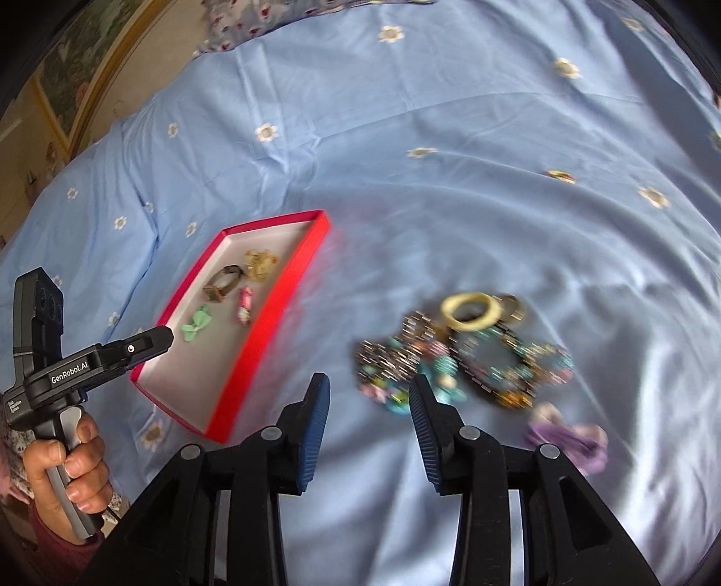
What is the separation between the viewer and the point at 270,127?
0.45 m

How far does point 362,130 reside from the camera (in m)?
0.42

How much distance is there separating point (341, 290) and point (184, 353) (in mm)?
222

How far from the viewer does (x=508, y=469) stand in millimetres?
64

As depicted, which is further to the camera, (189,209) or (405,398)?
(189,209)

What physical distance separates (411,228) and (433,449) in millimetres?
234

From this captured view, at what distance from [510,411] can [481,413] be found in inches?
0.71

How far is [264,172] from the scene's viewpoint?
498 mm

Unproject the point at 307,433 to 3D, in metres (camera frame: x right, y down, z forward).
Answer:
(-0.018, 0.039, 0.079)

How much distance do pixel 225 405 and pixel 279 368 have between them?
0.06 m

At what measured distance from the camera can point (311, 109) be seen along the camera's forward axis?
0.43 m

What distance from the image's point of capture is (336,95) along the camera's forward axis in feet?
1.35

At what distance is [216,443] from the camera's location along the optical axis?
198 mm

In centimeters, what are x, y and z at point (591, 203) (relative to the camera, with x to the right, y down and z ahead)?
(21.1, -9.9, 18.2)

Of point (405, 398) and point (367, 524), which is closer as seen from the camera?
point (367, 524)

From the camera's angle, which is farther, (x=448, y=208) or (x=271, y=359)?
(x=448, y=208)

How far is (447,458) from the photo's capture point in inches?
2.78
